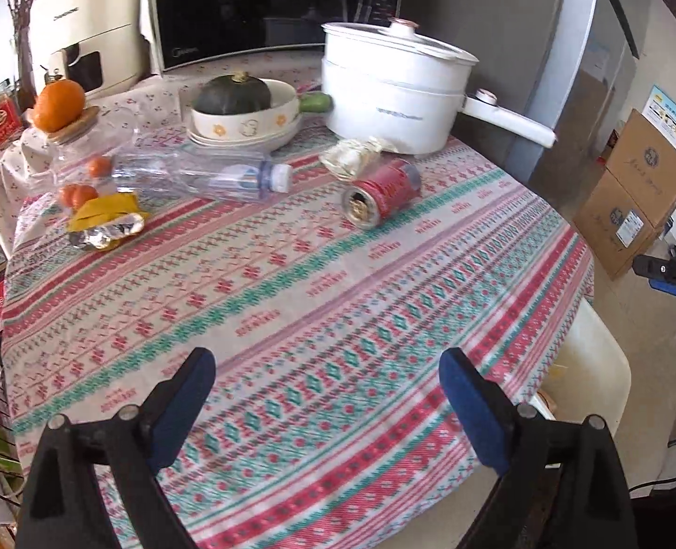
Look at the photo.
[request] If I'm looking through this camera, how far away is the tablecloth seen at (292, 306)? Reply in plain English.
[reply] I'd estimate 24.2 centimetres.
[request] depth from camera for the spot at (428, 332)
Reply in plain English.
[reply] The camera is 23.8 centimetres from the spot at (428, 332).
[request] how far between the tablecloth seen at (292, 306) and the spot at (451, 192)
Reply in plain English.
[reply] Roughly 27.2 centimetres in a straight line.
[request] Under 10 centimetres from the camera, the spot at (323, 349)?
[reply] No
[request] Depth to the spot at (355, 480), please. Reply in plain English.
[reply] 16.3 centimetres, roughly.
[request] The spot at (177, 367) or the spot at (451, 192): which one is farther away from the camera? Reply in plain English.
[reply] The spot at (451, 192) is the farther one.
